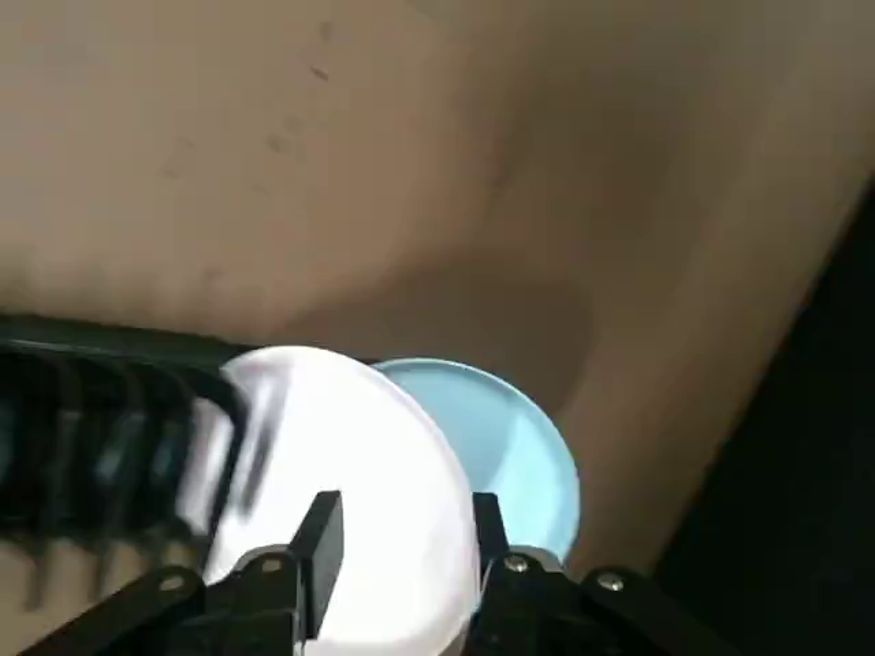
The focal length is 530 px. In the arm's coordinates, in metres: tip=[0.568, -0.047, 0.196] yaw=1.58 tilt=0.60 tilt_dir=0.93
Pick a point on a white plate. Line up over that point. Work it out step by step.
White plate: pixel (350, 433)
Going straight down, the gripper lands at: (267, 297)
Gap right in the picture ~ 0.017 m
Gap up in the picture ~ -0.047 m
Picture right, in the arm's axes = (cos(yaw), sin(yaw)) = (cos(1.58), sin(1.58)) = (-0.009, 1.000)
Picture up, in the arm's axes = (-sin(yaw), cos(yaw)) = (-1.000, -0.009)
Move = gap right * picture right + gap up * picture up = 0.017 * (-0.009, 1.000) + (-0.047) * (-1.000, -0.009) = (0.047, 0.017) m
Target = tip + move = (0.568, -0.047) + (0.047, 0.017) = (0.615, -0.030) m
Distance to move = sqrt(0.047**2 + 0.017**2) = 0.050 m
Lined up already (within 0.02 m)? 0.050 >= 0.02, so no
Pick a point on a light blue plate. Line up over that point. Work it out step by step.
Light blue plate: pixel (514, 457)
Going straight down, the gripper lands at: (267, 297)
Gap right in the picture ~ 0.126 m
Gap up in the picture ~ -0.112 m
Picture right, in the arm's axes = (cos(yaw), sin(yaw)) = (cos(1.58), sin(1.58)) = (-0.009, 1.000)
Picture up, in the arm's axes = (-sin(yaw), cos(yaw)) = (-1.000, -0.009)
Move = gap right * picture right + gap up * picture up = 0.126 * (-0.009, 1.000) + (-0.112) * (-1.000, -0.009) = (0.111, 0.127) m
Target = tip + move = (0.568, -0.047) + (0.111, 0.127) = (0.679, 0.080) m
Distance to move = sqrt(0.111**2 + 0.127**2) = 0.169 m
Lined up already (within 0.02 m)? 0.169 >= 0.02, so no
